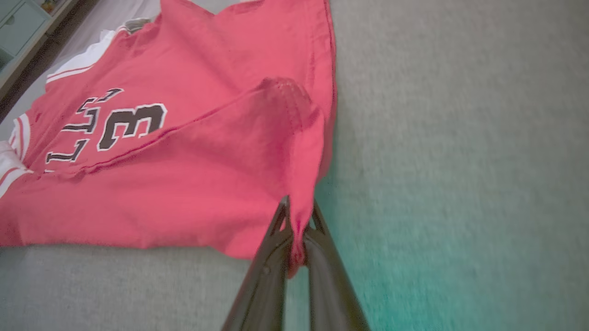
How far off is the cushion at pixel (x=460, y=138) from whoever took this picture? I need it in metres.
Roughly 0.115m from the viewpoint.
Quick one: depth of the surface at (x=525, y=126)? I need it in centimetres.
Depth: 10.8cm.
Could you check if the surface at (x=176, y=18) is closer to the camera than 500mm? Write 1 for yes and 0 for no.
1
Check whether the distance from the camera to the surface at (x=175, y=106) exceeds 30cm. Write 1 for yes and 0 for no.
0
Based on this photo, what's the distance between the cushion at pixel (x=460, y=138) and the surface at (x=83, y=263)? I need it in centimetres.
I'd say 26.4cm.
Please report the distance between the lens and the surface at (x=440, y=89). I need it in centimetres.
Its depth is about 12.7cm.
